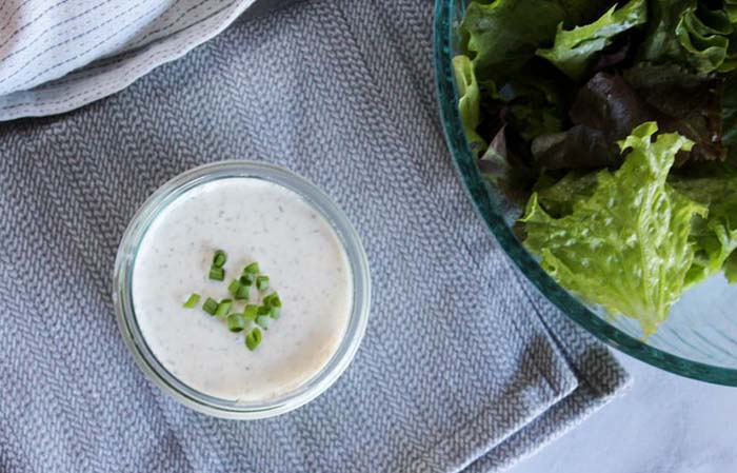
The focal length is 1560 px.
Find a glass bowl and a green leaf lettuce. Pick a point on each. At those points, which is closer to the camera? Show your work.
Glass bowl: pixel (159, 368), depth ~ 56.1 cm
Green leaf lettuce: pixel (622, 234), depth ~ 49.5 cm
Comparison: 49.5 < 56.1
Closer to the camera: green leaf lettuce
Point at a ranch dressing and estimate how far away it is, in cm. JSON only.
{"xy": [243, 242], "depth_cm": 56.5}
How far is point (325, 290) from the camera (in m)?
0.571
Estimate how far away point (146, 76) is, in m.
0.578
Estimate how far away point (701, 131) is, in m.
0.509
